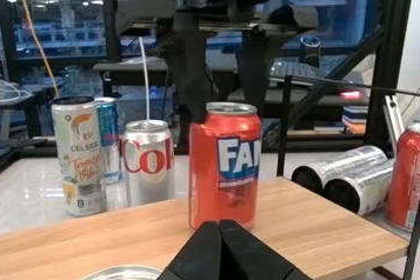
the shelf board seen at column 293, row 231 separation from fingertips = 11.6 inches
gripper lateral delta to the red can seen at column 223, row 166 = 1.1 inches to the right
the red can seen at column 223, row 166 camera depth = 13.2 inches
